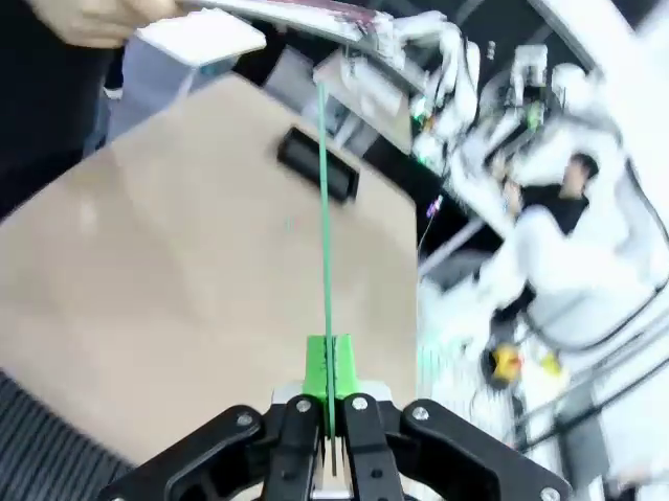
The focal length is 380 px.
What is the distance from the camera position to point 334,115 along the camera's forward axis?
6.836 ft

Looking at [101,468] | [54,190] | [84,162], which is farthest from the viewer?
[84,162]

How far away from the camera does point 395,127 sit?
193.9 centimetres

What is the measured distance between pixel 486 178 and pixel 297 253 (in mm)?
2412

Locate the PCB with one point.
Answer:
[325,208]

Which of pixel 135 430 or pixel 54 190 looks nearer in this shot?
pixel 135 430

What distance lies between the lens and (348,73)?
2.061 metres

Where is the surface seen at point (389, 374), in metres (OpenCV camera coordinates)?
(0.083, 0.187, 0.546)

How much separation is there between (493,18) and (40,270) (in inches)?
170.83

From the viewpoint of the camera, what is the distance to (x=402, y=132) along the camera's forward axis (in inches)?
76.53

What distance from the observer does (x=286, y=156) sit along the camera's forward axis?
715mm

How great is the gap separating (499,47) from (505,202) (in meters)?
2.117

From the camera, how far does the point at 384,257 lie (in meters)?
0.744

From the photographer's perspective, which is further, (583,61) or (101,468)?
(583,61)

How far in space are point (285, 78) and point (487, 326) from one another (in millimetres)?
2985

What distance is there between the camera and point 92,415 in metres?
0.266

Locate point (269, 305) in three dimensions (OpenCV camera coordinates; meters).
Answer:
(-0.085, 0.072, 0.488)

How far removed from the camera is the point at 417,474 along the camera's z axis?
9.8 centimetres
